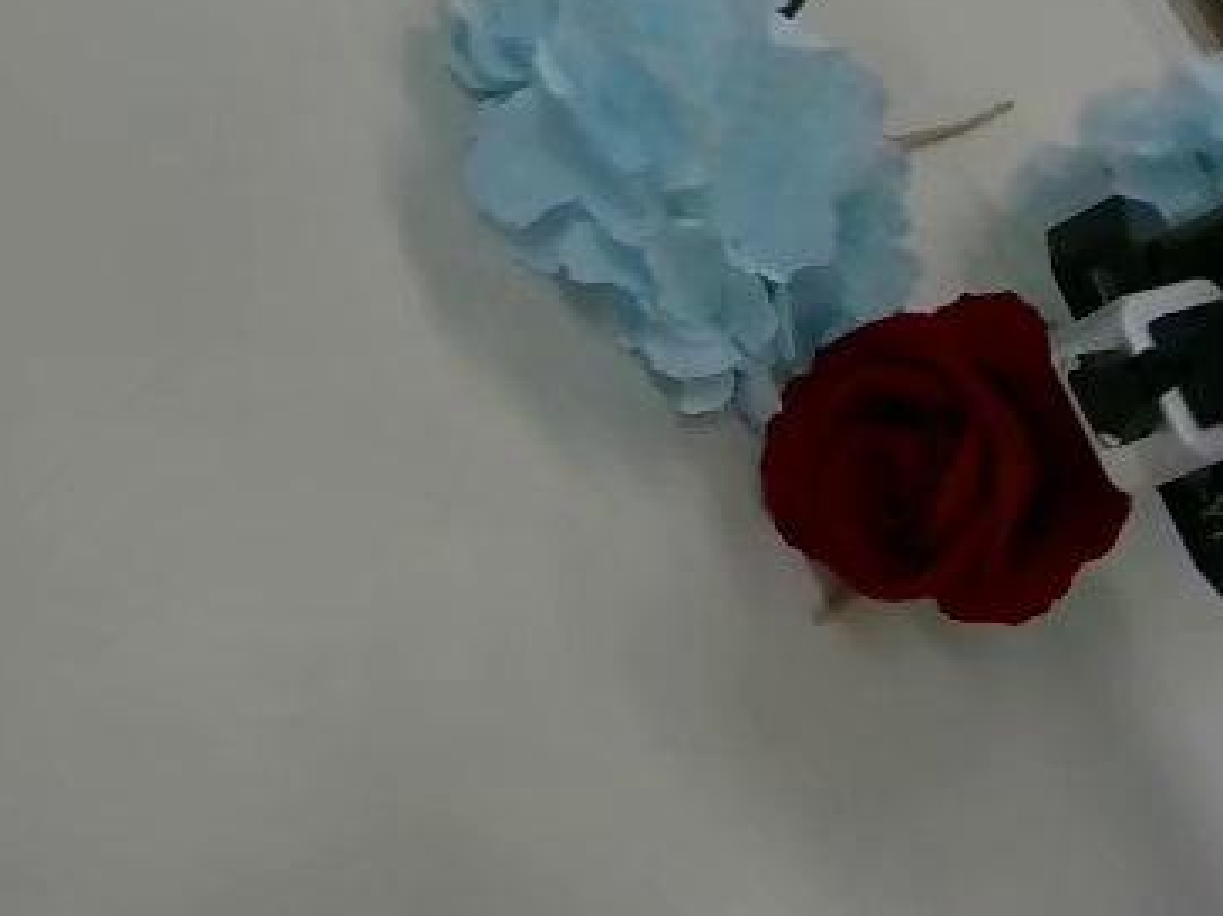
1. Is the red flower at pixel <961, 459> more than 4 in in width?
no
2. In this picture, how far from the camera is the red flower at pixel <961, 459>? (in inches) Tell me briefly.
Roughly 13.1 in from the viewpoint.
